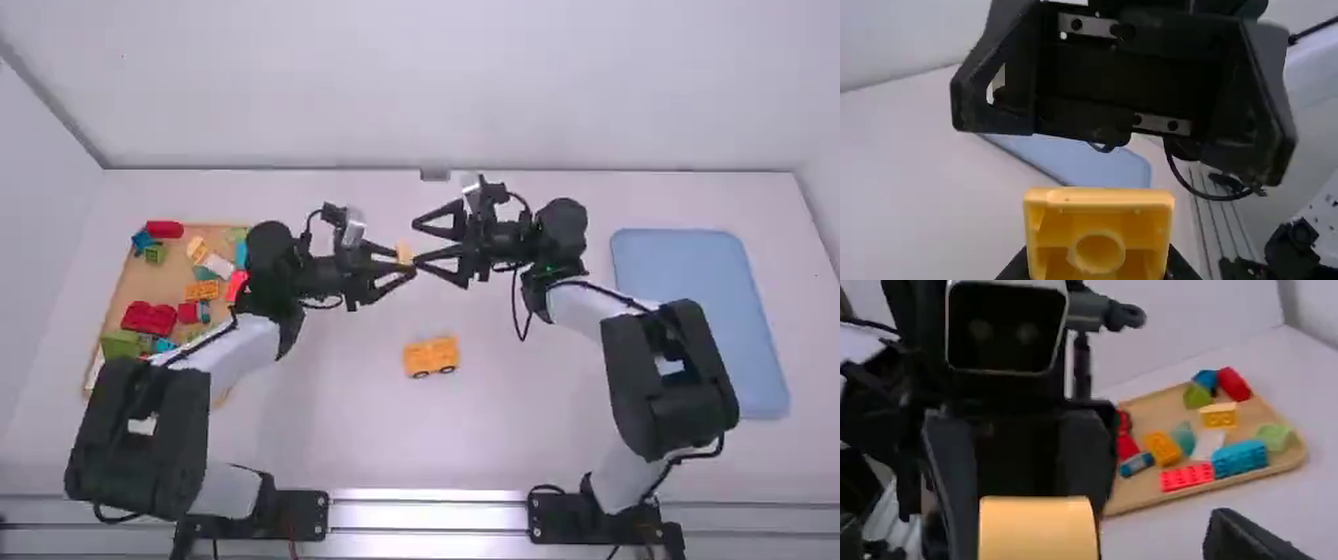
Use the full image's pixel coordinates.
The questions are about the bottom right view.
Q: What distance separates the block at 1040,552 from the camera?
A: 10.4 centimeters
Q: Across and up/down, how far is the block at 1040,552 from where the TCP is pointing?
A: Right by 0.1 centimeters, down by 1.1 centimeters
